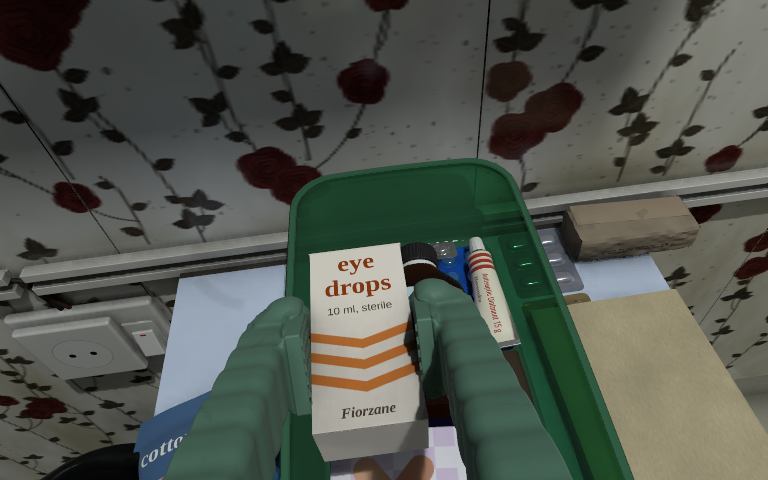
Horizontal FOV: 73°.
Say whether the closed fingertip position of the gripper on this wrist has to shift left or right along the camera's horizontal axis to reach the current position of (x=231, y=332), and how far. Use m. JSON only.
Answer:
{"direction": "left", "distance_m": 0.102}

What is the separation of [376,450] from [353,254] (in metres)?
0.087

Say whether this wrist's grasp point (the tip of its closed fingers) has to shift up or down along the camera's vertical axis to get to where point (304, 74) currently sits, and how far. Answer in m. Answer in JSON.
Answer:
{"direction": "up", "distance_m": 0.143}

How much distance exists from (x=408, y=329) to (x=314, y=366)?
0.135ft

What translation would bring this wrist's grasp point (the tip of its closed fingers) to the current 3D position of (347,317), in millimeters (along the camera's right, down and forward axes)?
(-7, -9, -7)

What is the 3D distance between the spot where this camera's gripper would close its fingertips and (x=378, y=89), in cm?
16.9

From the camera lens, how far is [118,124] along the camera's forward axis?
12.81 inches

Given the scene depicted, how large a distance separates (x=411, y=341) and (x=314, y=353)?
0.040 m

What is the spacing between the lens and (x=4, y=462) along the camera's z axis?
0.672 m

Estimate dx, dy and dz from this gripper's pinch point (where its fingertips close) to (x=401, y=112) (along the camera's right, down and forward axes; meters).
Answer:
(0.020, -0.127, 0.113)

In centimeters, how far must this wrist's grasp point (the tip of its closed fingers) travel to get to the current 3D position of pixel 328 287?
2.7

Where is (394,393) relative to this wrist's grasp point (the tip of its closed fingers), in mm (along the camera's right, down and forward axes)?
(13, 16, -31)

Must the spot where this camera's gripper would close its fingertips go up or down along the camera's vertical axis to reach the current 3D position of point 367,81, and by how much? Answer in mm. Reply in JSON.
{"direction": "up", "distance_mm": 141}

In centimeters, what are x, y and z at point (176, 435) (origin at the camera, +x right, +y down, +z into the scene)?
(-12.5, 11.8, 31.4)

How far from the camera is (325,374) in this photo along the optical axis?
206 millimetres

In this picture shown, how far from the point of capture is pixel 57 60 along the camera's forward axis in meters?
0.291

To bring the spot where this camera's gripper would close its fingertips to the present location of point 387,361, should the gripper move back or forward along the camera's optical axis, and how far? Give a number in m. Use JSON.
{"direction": "back", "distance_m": 0.022}

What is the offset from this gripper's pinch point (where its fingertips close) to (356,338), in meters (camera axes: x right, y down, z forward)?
(-0.002, -0.002, -0.014)

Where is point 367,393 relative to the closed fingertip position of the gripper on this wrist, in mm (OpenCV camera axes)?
(3, 16, -30)

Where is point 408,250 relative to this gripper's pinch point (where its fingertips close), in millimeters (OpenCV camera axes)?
(26, -35, 138)
